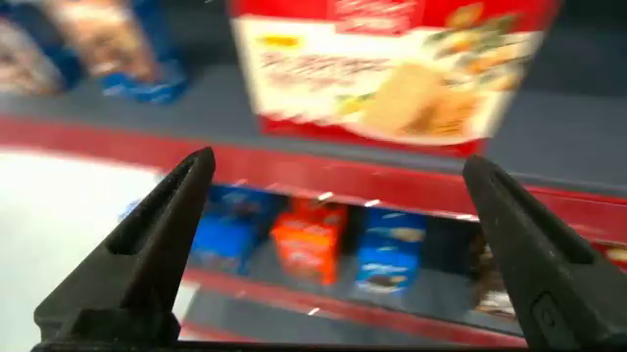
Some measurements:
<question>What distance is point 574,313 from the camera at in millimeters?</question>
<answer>Looks like 70 millimeters.</answer>
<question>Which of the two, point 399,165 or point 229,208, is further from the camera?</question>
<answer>Point 229,208, it's more distant.</answer>
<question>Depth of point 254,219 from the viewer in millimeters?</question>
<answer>The camera is 716 millimeters from point 254,219.</answer>
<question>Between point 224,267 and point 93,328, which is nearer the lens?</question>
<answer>Point 93,328 is closer.</answer>
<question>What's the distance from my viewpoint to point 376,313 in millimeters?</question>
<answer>The camera is 634 millimeters from point 376,313.</answer>
